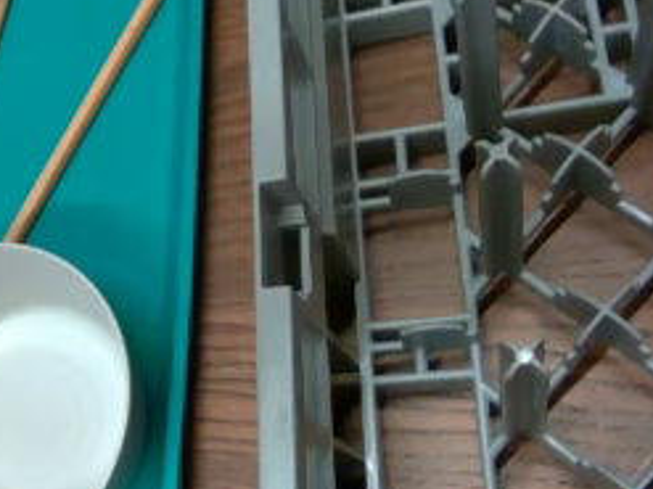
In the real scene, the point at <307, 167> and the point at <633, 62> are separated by 11.2 cm, point to point.
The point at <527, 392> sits 22.2 cm from the camera.
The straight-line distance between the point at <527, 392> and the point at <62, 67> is 25.8 cm.
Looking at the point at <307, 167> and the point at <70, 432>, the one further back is the point at <70, 432>.
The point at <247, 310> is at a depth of 32.3 cm.
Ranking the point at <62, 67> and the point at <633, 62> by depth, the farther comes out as the point at <62, 67>.
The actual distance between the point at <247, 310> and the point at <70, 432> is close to 8.2 cm.
